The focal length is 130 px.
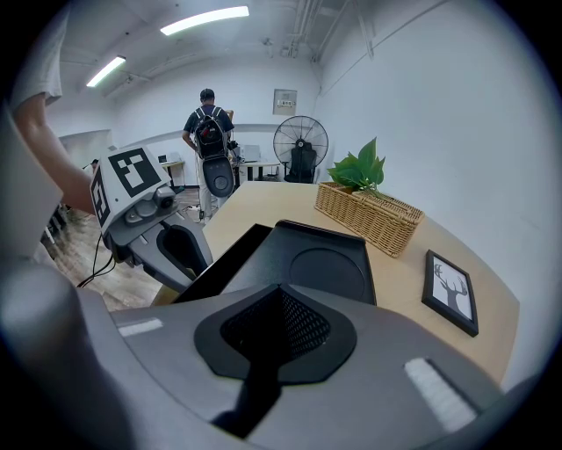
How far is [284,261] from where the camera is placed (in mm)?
149

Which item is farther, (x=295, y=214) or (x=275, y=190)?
(x=275, y=190)

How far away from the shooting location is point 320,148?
2.179 m

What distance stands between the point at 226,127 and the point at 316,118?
91.54 inches

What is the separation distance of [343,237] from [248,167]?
6.840 feet

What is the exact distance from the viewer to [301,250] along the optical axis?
16.6 centimetres

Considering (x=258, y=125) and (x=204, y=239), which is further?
(x=258, y=125)

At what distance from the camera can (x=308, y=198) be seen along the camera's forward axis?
56.4 cm

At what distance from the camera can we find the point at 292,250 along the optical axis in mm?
166

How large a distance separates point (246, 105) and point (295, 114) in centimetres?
117.9

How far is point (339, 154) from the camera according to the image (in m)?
1.665

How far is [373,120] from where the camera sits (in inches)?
35.89

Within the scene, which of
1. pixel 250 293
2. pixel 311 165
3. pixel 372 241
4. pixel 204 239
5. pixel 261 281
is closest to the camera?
pixel 250 293

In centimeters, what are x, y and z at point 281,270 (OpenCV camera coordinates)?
(-0.1, 5.2, 13.8)

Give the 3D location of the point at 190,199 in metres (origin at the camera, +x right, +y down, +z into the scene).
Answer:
(-2.070, -0.508, 2.656)

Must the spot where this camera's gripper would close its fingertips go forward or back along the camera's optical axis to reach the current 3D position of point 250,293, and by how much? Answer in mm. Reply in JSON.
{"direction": "back", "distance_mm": 19}

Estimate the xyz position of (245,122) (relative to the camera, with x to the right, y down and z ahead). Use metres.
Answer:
(-0.863, -2.358, 2.648)

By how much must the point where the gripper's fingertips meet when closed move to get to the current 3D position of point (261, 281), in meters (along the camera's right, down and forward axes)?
(-0.014, 0.006, 0.018)

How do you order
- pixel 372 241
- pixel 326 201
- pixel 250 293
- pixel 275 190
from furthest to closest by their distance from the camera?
pixel 275 190 > pixel 326 201 > pixel 372 241 > pixel 250 293

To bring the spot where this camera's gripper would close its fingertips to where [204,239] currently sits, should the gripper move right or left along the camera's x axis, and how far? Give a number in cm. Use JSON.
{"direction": "left", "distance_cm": 10.8}

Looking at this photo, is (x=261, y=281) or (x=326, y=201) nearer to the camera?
(x=261, y=281)

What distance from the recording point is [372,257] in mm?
258

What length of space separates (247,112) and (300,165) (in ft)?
6.240

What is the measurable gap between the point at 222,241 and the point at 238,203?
22.5 centimetres

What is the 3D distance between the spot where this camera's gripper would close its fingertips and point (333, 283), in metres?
0.063

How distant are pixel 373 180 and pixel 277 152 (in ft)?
7.649

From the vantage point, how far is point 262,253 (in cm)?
15.8
